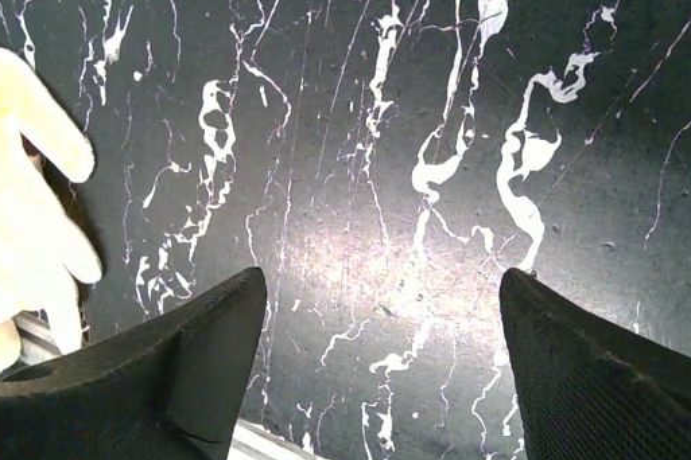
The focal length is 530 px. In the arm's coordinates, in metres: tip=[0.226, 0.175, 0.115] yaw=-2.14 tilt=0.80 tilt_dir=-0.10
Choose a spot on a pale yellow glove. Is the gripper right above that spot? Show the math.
Pale yellow glove: at (0, 206)
Going straight down, the gripper lands at: (482, 219)
Gap right in the image ≈ -0.313 m
Gap up in the image ≈ -0.012 m (measured parallel to the ground, though from here the point appears above the landing spot)
Image right, in the arm's axes = (cos(yaw), sin(yaw)) = (cos(-2.14), sin(-2.14)) = (-0.539, -0.842)
Image up, in the arm's axes = (-sin(yaw), cos(yaw)) = (0.842, -0.539)
Move = gap right * image right + gap up * image up = -0.313 * (-0.539, -0.842) + (-0.012) * (0.842, -0.539) = (0.159, 0.270) m
Goal = tip + move = (0.226, 0.175) + (0.159, 0.270) = (0.385, 0.445) m
Length of the move = sqrt(0.159^2 + 0.270^2) = 0.313 m
Lined up (within 0.02 m)? 0.313 >= 0.02, so no
